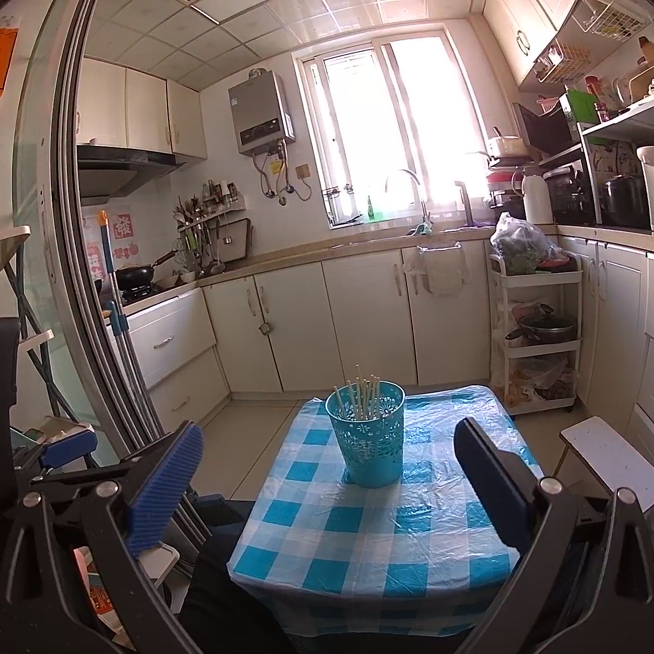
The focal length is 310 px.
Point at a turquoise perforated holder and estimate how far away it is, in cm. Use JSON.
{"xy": [369, 435], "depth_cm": 44.8}
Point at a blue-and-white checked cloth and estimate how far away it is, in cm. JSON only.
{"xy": [379, 534], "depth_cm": 39.3}
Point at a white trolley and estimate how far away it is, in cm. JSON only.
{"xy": [545, 347], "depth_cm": 98.4}
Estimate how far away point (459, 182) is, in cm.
142.8
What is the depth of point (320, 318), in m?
1.50
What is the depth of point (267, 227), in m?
1.95
